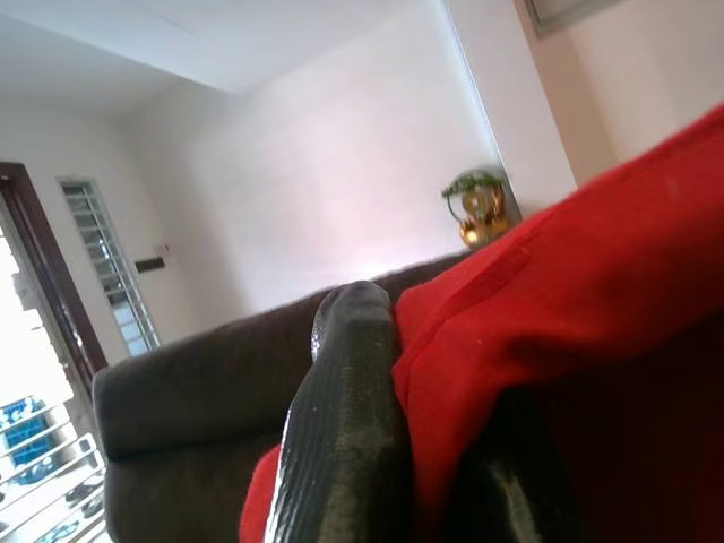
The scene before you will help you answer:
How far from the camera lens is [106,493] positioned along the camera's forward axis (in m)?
0.910

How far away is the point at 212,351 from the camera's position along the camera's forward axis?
0.848 m

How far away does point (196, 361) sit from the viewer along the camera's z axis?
853 millimetres

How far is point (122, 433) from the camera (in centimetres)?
89.7

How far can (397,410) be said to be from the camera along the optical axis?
0.058m

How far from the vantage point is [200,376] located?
0.838m

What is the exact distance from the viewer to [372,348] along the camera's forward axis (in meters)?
0.065

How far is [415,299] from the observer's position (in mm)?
81
